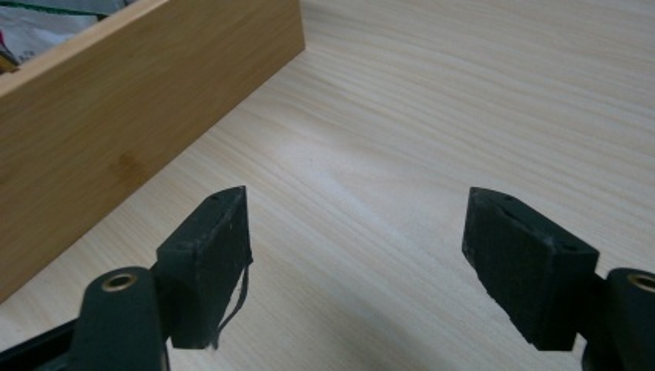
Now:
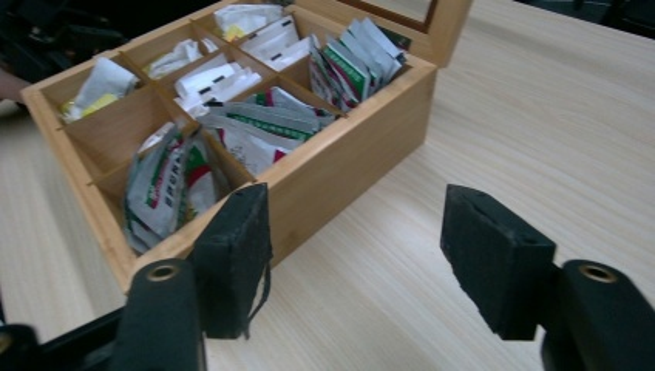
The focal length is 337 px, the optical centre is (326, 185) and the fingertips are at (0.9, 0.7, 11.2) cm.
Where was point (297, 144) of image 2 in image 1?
[88, 23]
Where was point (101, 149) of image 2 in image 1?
out of view
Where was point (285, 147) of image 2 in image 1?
[77, 33]
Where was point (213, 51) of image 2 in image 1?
out of view
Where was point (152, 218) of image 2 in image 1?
out of view
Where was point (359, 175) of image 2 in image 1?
[214, 81]
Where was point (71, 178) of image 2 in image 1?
out of view
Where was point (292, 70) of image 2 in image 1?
out of view
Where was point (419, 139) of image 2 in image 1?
[297, 45]
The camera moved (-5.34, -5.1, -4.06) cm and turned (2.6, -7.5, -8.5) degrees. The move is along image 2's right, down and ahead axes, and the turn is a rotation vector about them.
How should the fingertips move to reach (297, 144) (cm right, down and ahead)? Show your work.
In image 1: (88, 23)
Lens distortion: small
Without the rotation = (88, 23) rotated by (-2.6, 7.5, 8.5) degrees = (175, 25)
Parallax in x = 175 - 297 = -122 px
Pixels from centre = 175 - 326 = -151 px
Depth = (focal length * move right - pixels from centre * move ahead) / parallax = (337 * (-5.34) - (-151) * (-4.06)) / (-122) = (-1799.58 - 613.06) / (-122) = -2412.64 / (-122) = 19.8 cm
Right of the camera = (x - centre x) * depth / focal length = (297 - 326) * 19.8 / 337 = -1.7 cm
Down from the camera = (y - centre y) * depth / focal length = (144 - 185) * 19.8 / 337 = -2.4 cm
Offset = (right, down, depth) - fingertips = (-1.7, -2.4, 19.8) - (0.9, 0.7, 11.2) = (-2.6, -3.1, 8.6) cm
Is that point where the fingertips would close? no
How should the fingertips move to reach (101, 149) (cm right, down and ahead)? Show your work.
In image 1: out of view, so can't triangulate
Depth ~ 25.4 cm
Right of the camera ~ -17.2 cm
Down from the camera ~ -2.7 cm
Offset = (right, down, depth) - fingertips = (-17.2, -2.7, 25.4) - (0.9, 0.7, 11.2) = (-18.1, -3.4, 14.2) cm
Is that point where the fingertips would close? no
